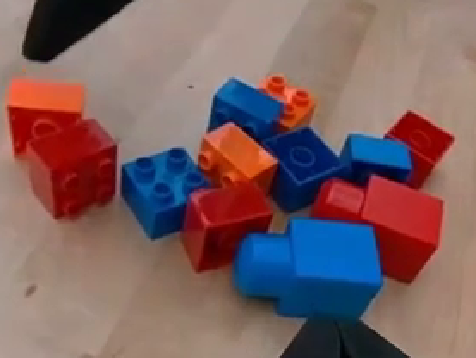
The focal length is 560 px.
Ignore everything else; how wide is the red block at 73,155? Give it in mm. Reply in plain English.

To grasp the red block at 73,155, the gripper must open about 38 mm.

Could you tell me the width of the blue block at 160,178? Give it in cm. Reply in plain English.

The estimated width of the blue block at 160,178 is 3.5 cm.

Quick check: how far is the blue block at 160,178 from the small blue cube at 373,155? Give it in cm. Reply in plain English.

A straight line from the blue block at 160,178 to the small blue cube at 373,155 would be 10.3 cm long.

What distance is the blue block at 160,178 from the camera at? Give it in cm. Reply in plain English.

In this image, the depth of the blue block at 160,178 is roughly 24.9 cm.

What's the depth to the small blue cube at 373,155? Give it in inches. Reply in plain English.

The distance between the lens and the small blue cube at 373,155 is 10.8 in.

